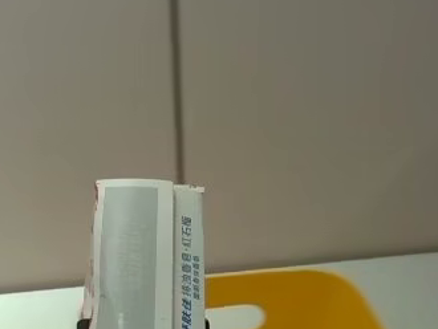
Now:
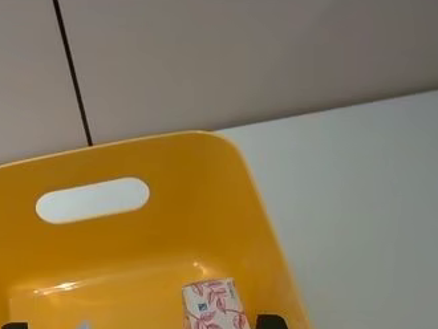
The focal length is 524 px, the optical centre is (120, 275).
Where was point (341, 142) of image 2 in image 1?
[427, 286]
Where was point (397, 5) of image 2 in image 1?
out of view
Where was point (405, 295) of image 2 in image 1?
out of view
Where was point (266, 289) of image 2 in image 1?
out of view
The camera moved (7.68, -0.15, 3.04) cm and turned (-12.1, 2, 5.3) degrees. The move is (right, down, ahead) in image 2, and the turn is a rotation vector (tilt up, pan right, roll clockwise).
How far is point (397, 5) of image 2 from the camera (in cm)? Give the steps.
In image 1: out of view, so can't triangulate
Depth ≈ 44.1 cm
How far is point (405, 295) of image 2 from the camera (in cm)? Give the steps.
In image 1: out of view, so can't triangulate
Depth ≈ 38.1 cm
